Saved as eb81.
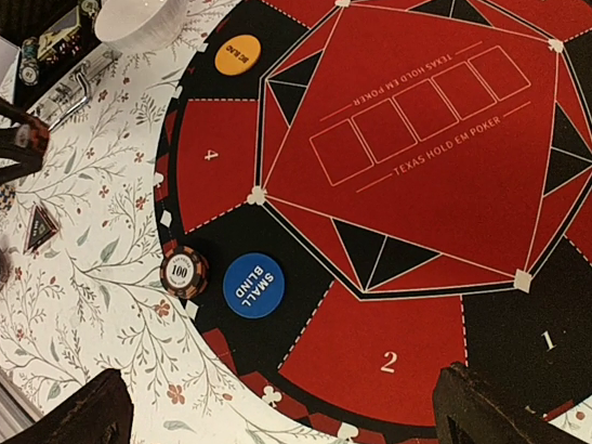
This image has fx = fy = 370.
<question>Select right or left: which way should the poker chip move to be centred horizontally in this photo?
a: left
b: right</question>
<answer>b</answer>
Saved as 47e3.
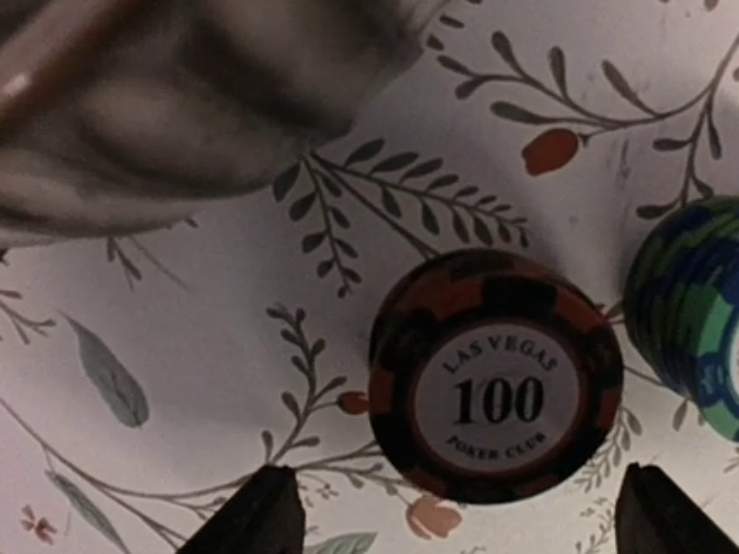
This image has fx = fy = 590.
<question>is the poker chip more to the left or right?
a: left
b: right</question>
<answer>b</answer>
